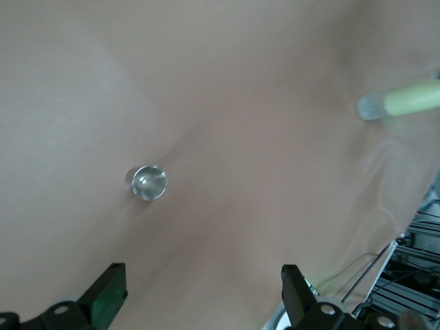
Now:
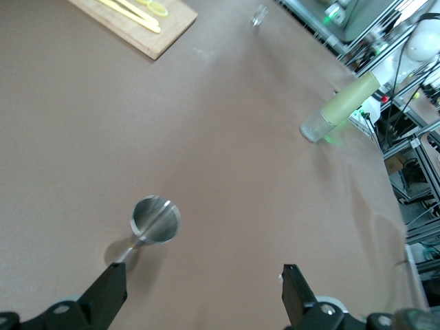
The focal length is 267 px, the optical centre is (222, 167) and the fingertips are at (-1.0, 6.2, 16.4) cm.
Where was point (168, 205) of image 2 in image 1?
[163, 176]
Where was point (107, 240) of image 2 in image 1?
[128, 166]
